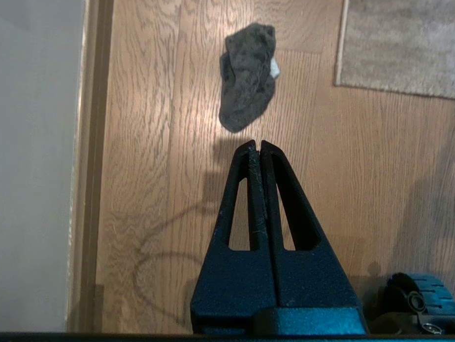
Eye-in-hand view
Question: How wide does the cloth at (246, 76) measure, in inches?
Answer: About 4 inches across.

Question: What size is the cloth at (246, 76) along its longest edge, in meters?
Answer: 0.16 meters.

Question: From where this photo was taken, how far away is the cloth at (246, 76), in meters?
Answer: 0.51 meters or so.

